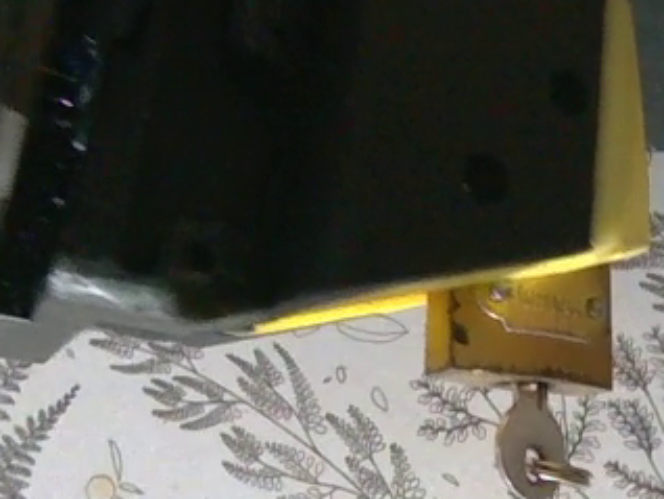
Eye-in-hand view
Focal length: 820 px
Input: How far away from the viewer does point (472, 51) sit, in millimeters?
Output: 89mm
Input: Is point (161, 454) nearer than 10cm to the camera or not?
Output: Nope
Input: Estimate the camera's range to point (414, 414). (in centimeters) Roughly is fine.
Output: 22cm
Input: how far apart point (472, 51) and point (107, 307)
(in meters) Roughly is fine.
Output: 0.05m
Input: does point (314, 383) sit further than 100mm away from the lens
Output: Yep
